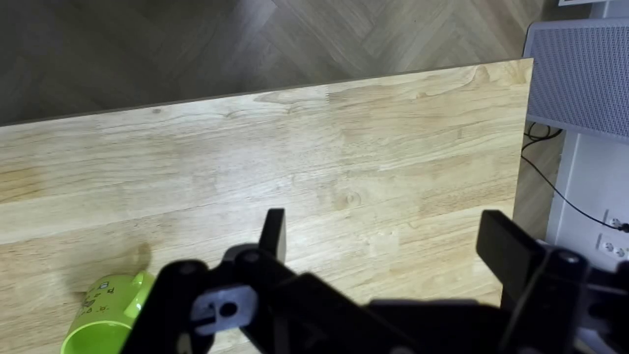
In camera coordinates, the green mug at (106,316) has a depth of 0.412 m.
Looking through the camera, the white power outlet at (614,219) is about 1.445 m away.
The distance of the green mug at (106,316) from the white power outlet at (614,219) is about 1.768 m.
